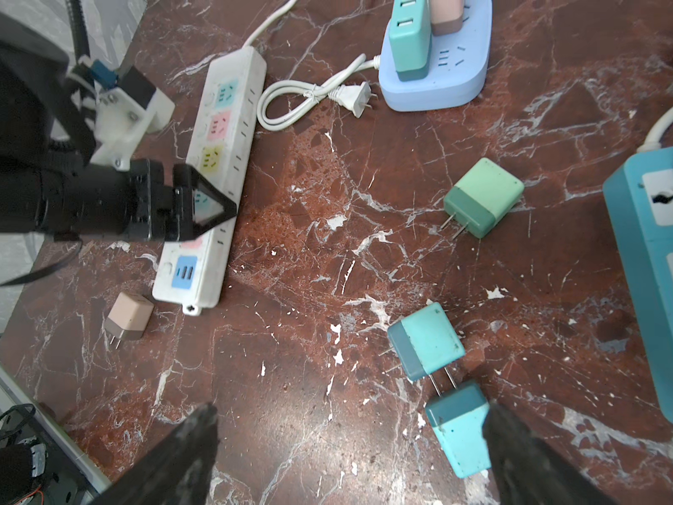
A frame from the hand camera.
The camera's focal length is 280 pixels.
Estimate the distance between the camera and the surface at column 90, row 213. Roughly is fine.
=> Estimated at 231mm.
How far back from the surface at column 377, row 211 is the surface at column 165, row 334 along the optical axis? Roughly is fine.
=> 74mm, approximately.
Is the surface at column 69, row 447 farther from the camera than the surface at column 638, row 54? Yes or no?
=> Yes
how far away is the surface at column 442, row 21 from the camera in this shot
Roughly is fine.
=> Its depth is about 246mm.
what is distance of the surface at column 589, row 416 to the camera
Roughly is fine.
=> 183mm, roughly.
